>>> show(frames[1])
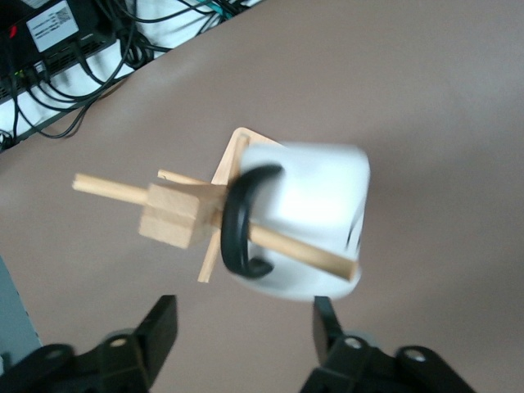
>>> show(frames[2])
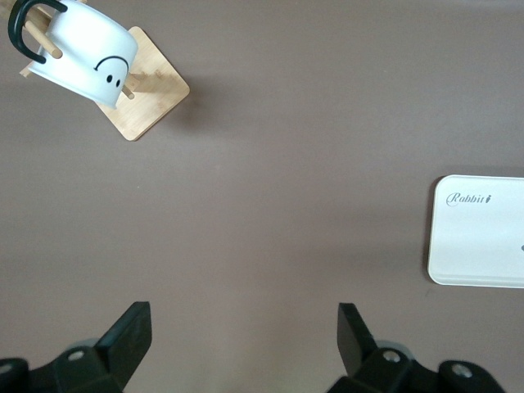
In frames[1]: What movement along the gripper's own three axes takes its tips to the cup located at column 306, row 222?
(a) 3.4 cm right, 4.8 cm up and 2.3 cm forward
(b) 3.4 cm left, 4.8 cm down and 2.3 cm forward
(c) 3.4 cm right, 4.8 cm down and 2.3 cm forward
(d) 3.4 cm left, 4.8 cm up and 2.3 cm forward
(a)
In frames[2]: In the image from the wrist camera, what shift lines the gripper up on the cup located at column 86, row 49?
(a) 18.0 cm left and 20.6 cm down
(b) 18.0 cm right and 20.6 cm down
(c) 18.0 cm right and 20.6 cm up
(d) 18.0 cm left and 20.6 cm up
(d)
